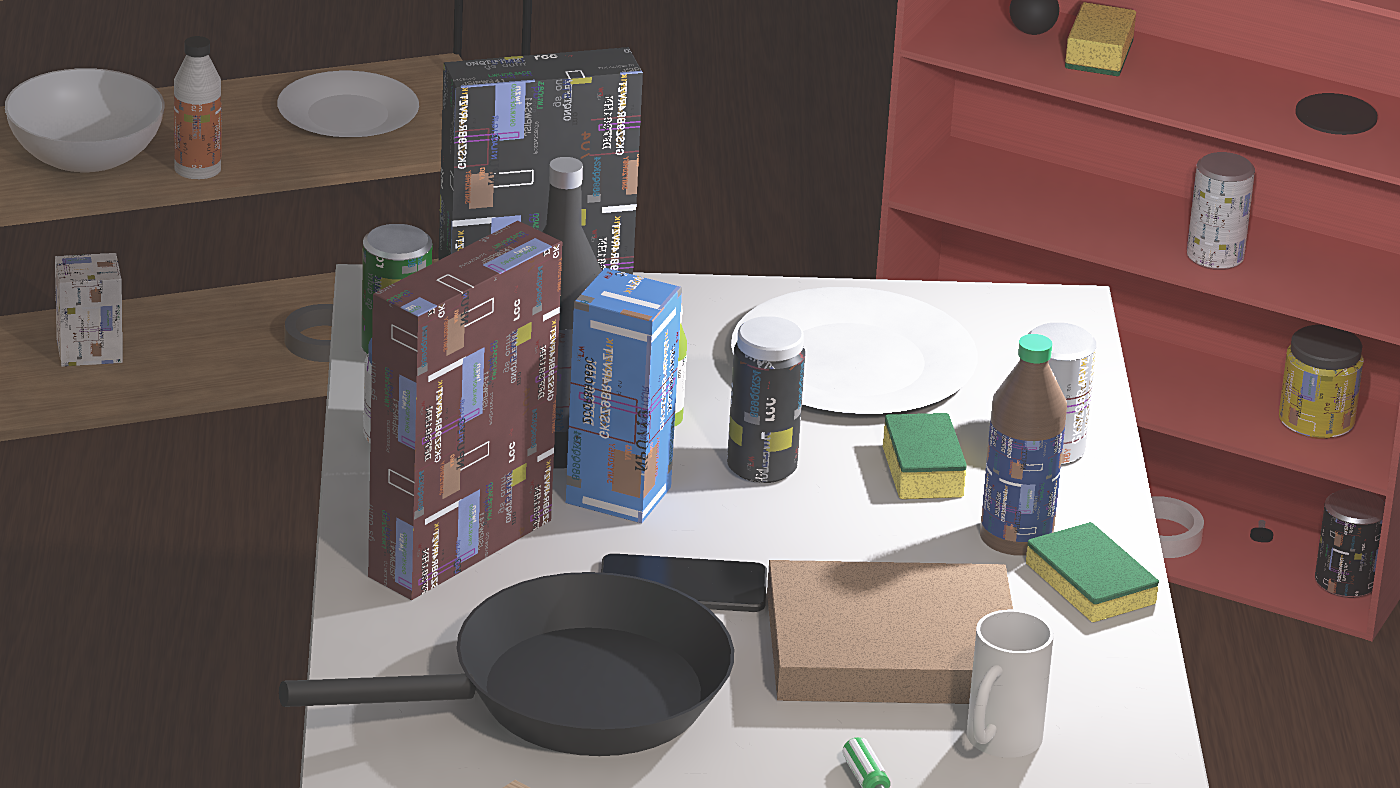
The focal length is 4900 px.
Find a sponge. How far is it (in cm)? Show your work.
Location: (924, 456)
Opposite edges: (886, 457), (962, 454)
Size in the image = √((962 − 886)² + (457 − 454)²) = 76 px
Physical size ≈ 7.1 cm
Distance from the camera = focal length × physical size / size in the image = 4900 × 7.1 / 76 = 457.8 cm
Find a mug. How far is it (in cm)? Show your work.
Location: (1009, 683)
Opposite edges: (1002, 756), (1017, 610)
Size in the image = √((1017 − 1002)² + (756 − 610)²) = 147 px
Physical size ≈ 12.5 cm
Distance from the camera = focal length × physical size / size in the image = 4900 × 12.5 / 147 = 416.7 cm
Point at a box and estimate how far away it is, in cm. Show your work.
Location: (623, 394)
Opposite edges: (616, 515), (629, 274)
Size in the image = √((629 − 616)² + (515 − 274)²) = 241 px
Physical size ≈ 22.7 cm
Distance from the camera = focal length × physical size / size in the image = 4900 × 22.7 / 241 = 461.5 cm
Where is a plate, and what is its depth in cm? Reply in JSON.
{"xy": [873, 349], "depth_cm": 476.2}
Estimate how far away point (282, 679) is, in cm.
551.1
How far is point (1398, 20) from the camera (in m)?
5.511
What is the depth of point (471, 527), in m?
4.383
